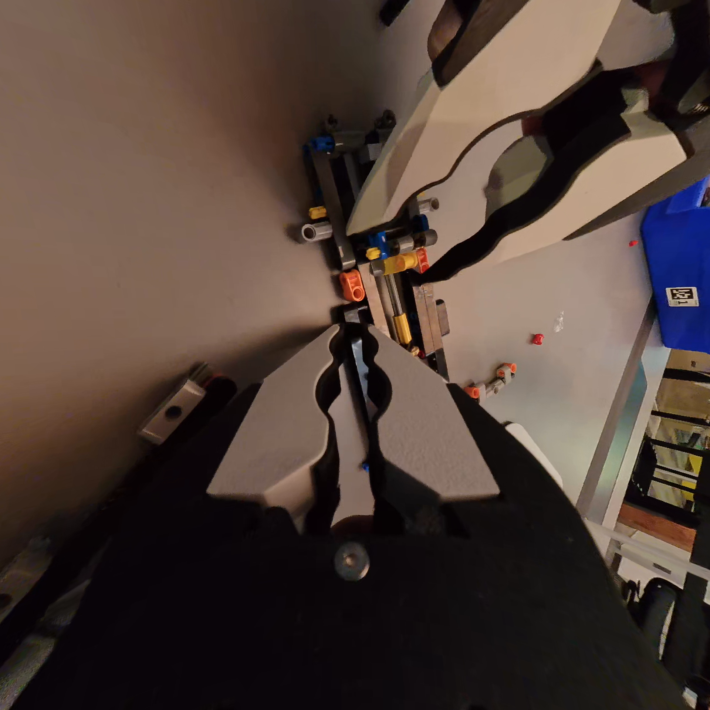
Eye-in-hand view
closer: the spot at pixel (x=572, y=493) or the spot at pixel (x=347, y=513):
The spot at pixel (x=347, y=513)
closer: the spot at pixel (x=216, y=395) or the spot at pixel (x=433, y=81):
The spot at pixel (x=433, y=81)
closer: the spot at pixel (x=419, y=19) or the spot at pixel (x=23, y=634):
The spot at pixel (x=23, y=634)
depth of the spot at pixel (x=87, y=567):
0.106 m
real distance the spot at pixel (x=87, y=567) to the spot at pixel (x=572, y=493):
0.440 m
straight-line distance the spot at pixel (x=433, y=81) to the spot at pixel (x=216, y=395):
0.122 m
dist the spot at pixel (x=347, y=513) to the spot at pixel (x=419, y=19):
0.278 m
